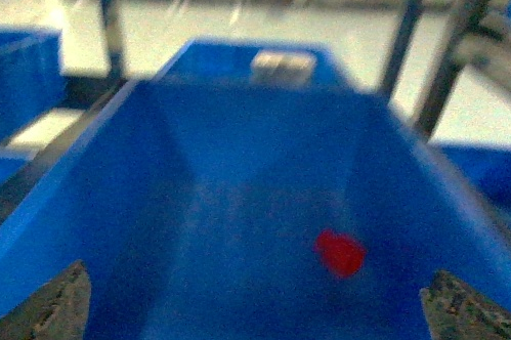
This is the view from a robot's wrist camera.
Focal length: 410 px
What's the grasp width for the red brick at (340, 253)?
About 66 millimetres
